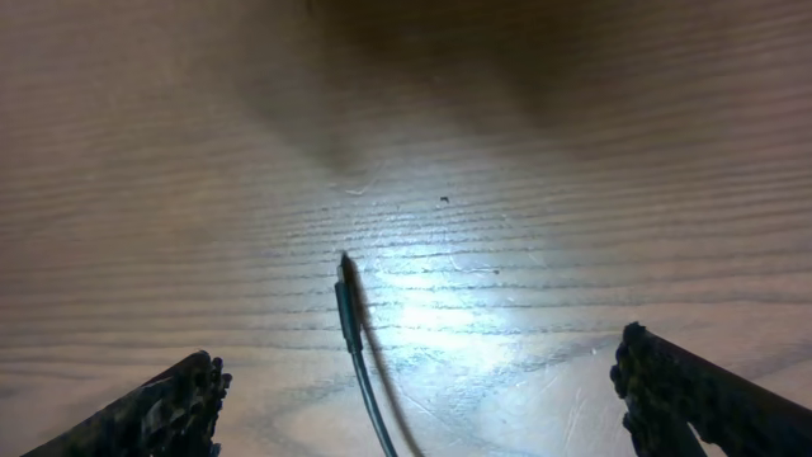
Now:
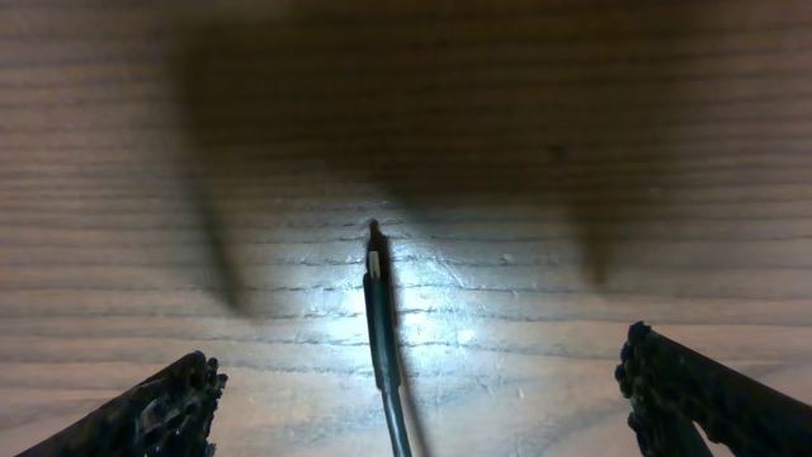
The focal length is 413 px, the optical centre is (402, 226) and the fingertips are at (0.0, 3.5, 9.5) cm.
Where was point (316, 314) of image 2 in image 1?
[313, 309]
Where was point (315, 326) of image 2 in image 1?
[313, 318]
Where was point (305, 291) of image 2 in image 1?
[304, 295]
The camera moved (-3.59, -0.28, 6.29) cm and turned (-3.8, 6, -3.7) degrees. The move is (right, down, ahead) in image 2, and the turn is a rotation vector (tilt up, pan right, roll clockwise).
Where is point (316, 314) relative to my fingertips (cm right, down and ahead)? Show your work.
Same point in image 1: (313, 309)
Lens distortion: small
Corrected for the turn = (313, 309) rotated by (3.8, -6, 3.7) degrees = (263, 275)
Shift in x = 263 - 316 = -53 px
Pixels from centre = 263 - 402 = -139 px
Depth = (focal length * move right - pixels from centre * move ahead) / shift = (413 * (-3.59) - (-139) * 6.29) / (-53) = (-1482.67 - (-874.31)) / (-53) = -608.36 / (-53) = 11.5 cm
Right of the camera = (x - centre x) * depth / focal length = (316 - 402) * 11.5 / 413 = -2.4 cm
Down from the camera = (y - centre y) * depth / focal length = (314 - 226) * 11.5 / 413 = 2.5 cm
From the fingertips = (right, down, depth) - fingertips = (-2.4, 2.5, 11.5) - (0.0, 3.5, 9.5) = (-2.4, -1.0, 2.0) cm
If I closed now, would that point be between the fingertips? no
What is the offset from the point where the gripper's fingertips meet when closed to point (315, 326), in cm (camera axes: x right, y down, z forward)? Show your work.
Same point in image 1: (313, 318)
Lens distortion: small
Corrected for the turn = (313, 318) rotated by (3.8, -6, 3.7) degrees = (263, 284)
Shift in x = 263 - 315 = -52 px
Pixels from centre = 263 - 402 = -139 px
Depth = (focal length * move right - pixels from centre * move ahead) / shift = (413 * (-3.59) - (-139) * 6.29) / (-52) = (-1482.67 - (-874.31)) / (-52) = -608.36 / (-52) = 11.7 cm
Right of the camera = (x - centre x) * depth / focal length = (315 - 402) * 11.7 / 413 = -2.5 cm
Down from the camera = (y - centre y) * depth / focal length = (326 - 226) * 11.7 / 413 = 2.8 cm
From the fingertips = (right, down, depth) - fingertips = (-2.5, 2.8, 11.7) - (0.0, 3.5, 9.5) = (-2.5, -0.7, 2.2) cm
If I closed now, would that point be between the fingertips? no
